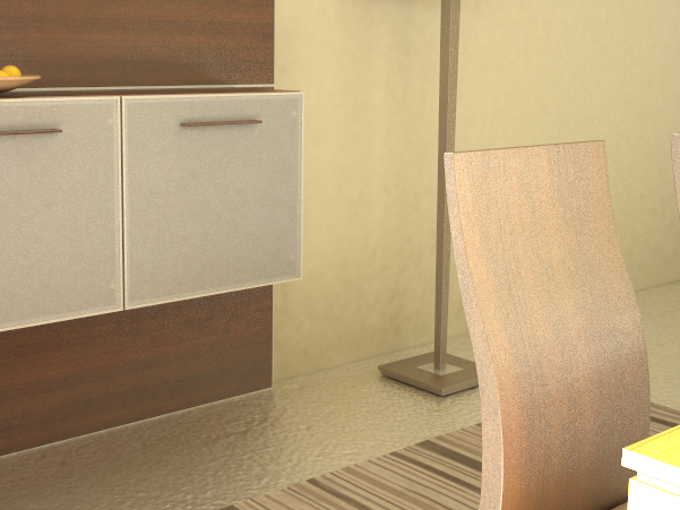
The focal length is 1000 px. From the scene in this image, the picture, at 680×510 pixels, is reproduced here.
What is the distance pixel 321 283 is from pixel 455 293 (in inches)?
28.8

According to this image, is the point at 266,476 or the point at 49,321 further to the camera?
the point at 266,476

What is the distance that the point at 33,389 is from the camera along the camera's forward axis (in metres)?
2.89

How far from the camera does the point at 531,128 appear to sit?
14.1ft

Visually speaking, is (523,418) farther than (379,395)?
No

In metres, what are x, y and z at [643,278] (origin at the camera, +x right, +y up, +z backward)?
(1.49, -0.11, -5.05)

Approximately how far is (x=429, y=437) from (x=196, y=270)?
89cm

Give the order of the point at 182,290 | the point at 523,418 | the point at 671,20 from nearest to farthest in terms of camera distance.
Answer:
the point at 523,418 → the point at 182,290 → the point at 671,20

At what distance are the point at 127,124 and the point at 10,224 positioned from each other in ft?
1.31

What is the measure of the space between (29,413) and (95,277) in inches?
22.6

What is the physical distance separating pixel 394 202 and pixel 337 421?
962 millimetres

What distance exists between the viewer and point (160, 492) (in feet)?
8.73

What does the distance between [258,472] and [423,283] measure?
4.57ft

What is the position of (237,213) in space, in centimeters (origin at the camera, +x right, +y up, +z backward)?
(-29, 12, -284)

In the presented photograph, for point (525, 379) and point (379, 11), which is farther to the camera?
point (379, 11)

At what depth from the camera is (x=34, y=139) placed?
240 cm

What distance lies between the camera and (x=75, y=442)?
117 inches

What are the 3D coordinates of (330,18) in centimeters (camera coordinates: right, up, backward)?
(-3, 82, -346)

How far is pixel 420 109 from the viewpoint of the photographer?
3.82 metres

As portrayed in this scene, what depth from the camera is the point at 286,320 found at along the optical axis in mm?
3543

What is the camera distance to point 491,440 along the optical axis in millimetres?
1378

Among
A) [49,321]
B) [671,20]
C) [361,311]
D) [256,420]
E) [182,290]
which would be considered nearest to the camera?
[49,321]

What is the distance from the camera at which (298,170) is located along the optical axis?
297 centimetres
